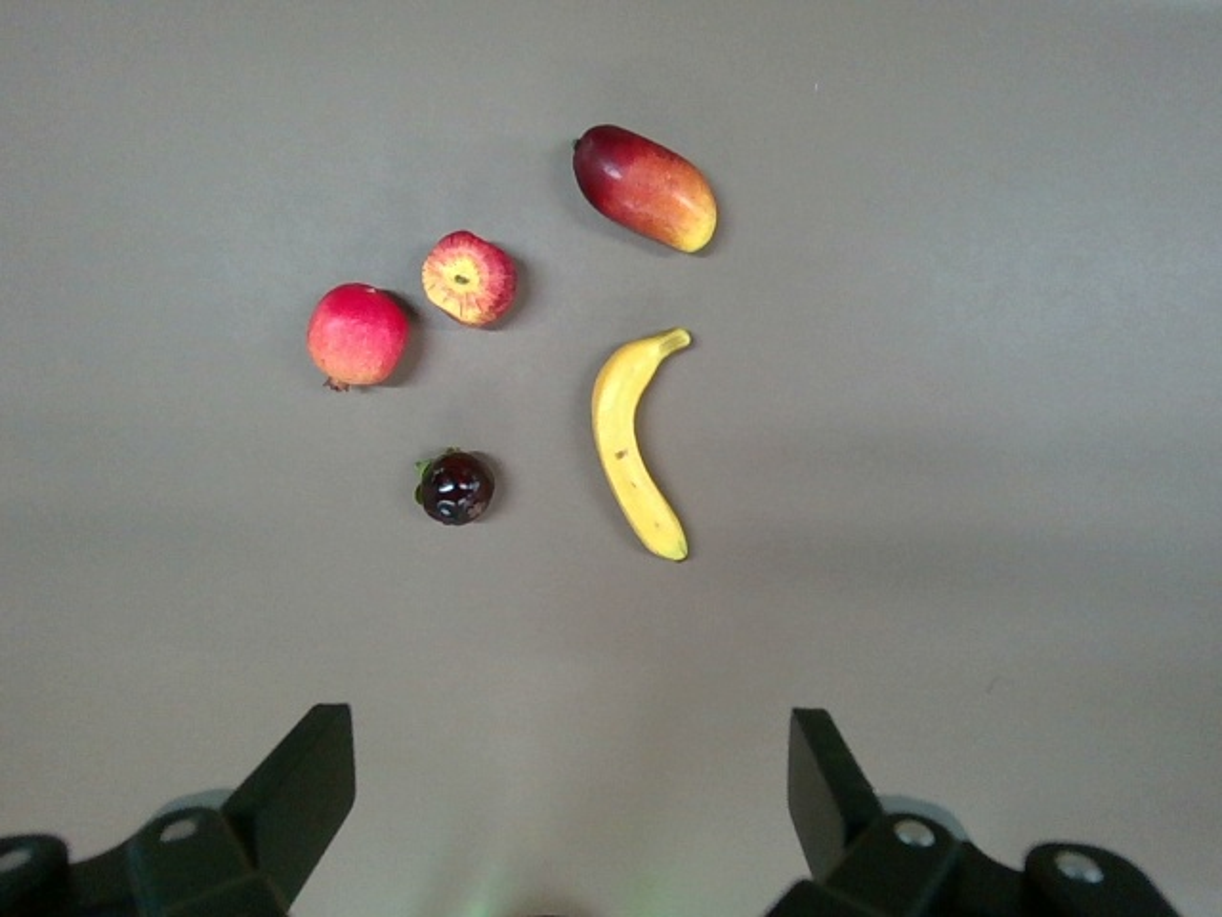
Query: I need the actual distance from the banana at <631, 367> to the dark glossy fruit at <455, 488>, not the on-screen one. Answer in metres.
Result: 0.170 m
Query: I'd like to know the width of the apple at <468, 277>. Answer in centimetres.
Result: 7.0 cm
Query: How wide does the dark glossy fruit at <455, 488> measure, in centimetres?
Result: 6.0 cm
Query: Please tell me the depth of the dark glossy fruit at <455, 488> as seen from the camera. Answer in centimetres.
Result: 59.4 cm
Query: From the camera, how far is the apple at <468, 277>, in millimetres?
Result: 550 mm
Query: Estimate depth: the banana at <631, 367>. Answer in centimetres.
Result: 58.7 cm
